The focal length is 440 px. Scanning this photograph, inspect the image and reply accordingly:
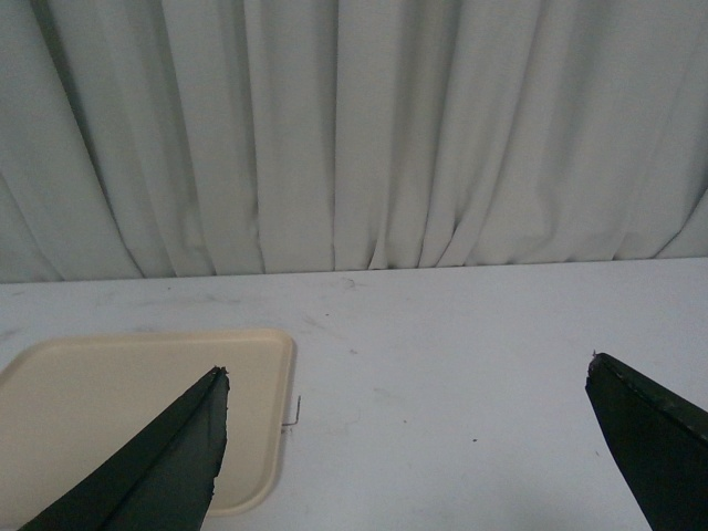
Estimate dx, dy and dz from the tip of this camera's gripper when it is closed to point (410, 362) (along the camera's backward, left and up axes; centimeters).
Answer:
(-38.3, -5.4, -7.8)

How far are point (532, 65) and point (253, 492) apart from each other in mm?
512

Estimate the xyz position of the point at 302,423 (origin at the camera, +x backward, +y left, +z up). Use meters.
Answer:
(-0.414, 0.049, -0.143)

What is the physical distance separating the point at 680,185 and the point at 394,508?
56.7cm

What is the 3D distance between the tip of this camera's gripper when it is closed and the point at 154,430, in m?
0.049

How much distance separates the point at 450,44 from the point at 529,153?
0.167 metres

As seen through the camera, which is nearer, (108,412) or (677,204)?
(108,412)

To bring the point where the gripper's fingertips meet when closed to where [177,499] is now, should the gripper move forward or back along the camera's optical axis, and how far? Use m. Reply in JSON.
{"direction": "back", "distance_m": 0.024}

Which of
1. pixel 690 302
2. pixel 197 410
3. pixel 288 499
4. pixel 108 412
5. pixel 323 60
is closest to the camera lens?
pixel 197 410

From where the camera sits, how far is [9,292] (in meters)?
0.618

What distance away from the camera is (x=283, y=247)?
61.0 cm

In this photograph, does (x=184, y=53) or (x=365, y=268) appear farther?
(x=365, y=268)

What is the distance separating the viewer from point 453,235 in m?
0.614

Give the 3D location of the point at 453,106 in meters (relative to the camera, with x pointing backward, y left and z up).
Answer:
(-0.496, -0.111, 0.186)

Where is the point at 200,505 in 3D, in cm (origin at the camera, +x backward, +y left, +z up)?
(-8.5, 3.0, -4.5)

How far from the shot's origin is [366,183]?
1.799ft

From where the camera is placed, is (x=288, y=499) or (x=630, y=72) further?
(x=630, y=72)

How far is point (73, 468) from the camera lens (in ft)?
1.221

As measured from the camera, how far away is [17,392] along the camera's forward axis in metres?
0.450

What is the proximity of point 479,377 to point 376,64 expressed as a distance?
1.139ft

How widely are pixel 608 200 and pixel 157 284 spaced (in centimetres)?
64.0

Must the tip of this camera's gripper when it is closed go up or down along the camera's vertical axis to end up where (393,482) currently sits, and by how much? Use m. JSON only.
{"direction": "down", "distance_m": 0.151}

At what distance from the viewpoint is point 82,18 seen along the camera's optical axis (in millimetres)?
441

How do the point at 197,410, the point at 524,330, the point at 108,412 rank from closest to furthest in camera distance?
the point at 197,410 → the point at 108,412 → the point at 524,330

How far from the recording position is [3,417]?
421 millimetres

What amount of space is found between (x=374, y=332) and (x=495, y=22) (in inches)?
14.07

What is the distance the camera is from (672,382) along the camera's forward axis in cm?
44.9
